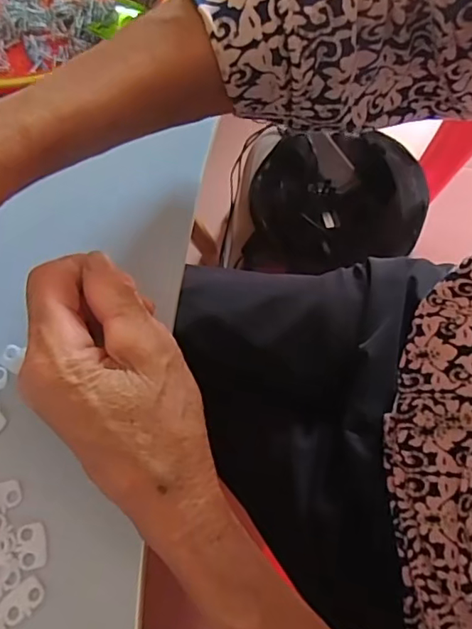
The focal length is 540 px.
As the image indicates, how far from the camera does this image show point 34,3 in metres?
0.36

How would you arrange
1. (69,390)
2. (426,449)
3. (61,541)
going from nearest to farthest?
(69,390), (61,541), (426,449)

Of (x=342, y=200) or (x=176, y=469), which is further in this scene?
(x=342, y=200)

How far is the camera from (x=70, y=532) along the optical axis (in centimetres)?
25.3

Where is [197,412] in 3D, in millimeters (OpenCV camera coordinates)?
(-16, 39, 223)

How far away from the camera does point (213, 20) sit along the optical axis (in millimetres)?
218

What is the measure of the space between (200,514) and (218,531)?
1.1 centimetres

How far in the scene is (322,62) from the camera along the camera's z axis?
24.3 cm

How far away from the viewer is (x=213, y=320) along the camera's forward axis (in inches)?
18.02

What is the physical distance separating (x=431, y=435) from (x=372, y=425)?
0.05m

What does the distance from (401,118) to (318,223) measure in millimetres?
421

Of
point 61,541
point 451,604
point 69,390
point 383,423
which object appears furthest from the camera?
point 383,423

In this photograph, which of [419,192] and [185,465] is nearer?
[185,465]

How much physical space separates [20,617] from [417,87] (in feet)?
1.03

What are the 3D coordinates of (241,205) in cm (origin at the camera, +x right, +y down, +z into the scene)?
(0.8, -18.6, 90.3)

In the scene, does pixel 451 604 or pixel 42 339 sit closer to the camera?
pixel 42 339

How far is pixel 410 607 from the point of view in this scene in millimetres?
346

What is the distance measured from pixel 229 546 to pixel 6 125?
18.8 cm

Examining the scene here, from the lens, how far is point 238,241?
0.93 m

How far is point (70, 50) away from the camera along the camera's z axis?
0.34 meters

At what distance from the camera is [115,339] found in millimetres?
221

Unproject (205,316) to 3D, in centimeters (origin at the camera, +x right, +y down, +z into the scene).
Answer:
(-2.7, 0.0, 45.8)

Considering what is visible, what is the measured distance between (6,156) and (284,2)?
0.430 feet
